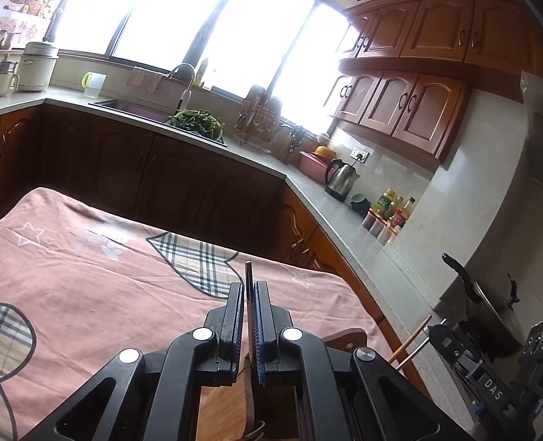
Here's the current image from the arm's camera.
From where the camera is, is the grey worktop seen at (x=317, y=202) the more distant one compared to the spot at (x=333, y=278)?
Yes
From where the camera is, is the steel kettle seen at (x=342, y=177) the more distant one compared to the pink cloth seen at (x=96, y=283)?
Yes
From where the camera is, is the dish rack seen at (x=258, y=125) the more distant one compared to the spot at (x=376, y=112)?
Yes
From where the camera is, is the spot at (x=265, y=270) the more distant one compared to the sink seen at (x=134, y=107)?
No
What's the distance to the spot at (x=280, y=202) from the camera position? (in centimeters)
126.0 cm
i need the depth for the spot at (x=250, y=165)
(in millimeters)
1215 mm
